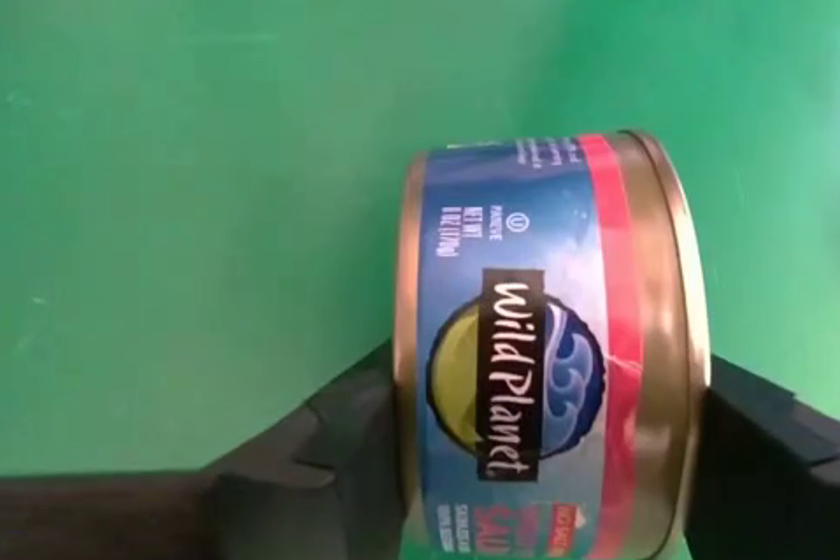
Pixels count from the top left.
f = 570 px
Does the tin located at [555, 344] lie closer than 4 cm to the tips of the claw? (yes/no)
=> yes
